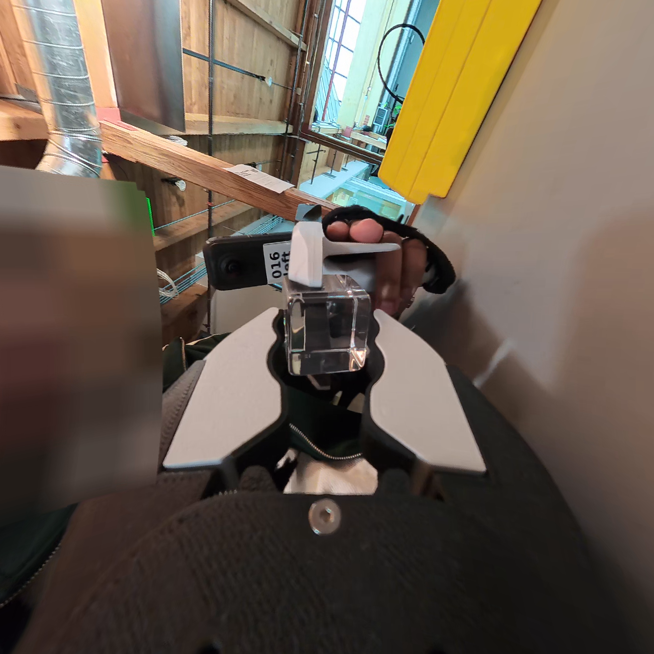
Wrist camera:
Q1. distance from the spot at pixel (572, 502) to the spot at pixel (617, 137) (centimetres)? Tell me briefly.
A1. From the spot at pixel (572, 502) to the spot at pixel (617, 137) it is 14.0 cm.

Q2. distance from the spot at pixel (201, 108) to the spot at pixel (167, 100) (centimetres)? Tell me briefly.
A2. From the spot at pixel (201, 108) to the spot at pixel (167, 100) it is 198.2 cm.

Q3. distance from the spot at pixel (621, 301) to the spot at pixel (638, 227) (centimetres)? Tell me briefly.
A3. From the spot at pixel (621, 301) to the spot at pixel (638, 227) it is 2.6 cm.

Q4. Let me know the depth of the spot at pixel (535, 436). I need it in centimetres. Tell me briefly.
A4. Relative to the camera, the spot at pixel (535, 436) sits at a depth of 9.5 cm.

